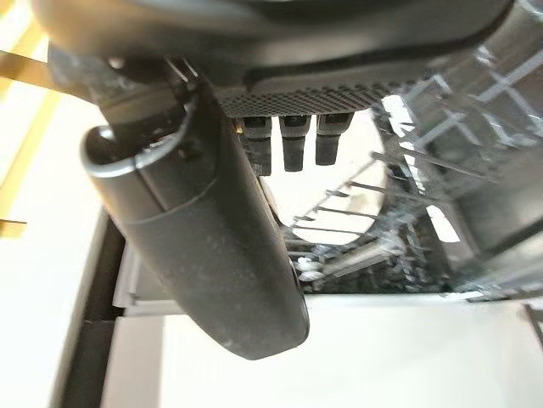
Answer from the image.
What is the Euclidean distance between the spot at <184, 267> and the spot at <215, 270>, in centimeters?
Answer: about 0.7 centimeters
At what distance from the camera does the spot at <344, 263> appear, in centimeters?
Answer: about 31.6 centimeters
How far back from the lens is the spot at <194, 232>, in centimeters?
Answer: about 5.6 centimeters
Pick the farther one: the spot at <98, 215> or the spot at <215, 270>.
Answer: the spot at <98, 215>
Distance of the spot at <224, 34> relative to the spot at <72, 336>, in centimeters?
Answer: about 23.4 centimeters
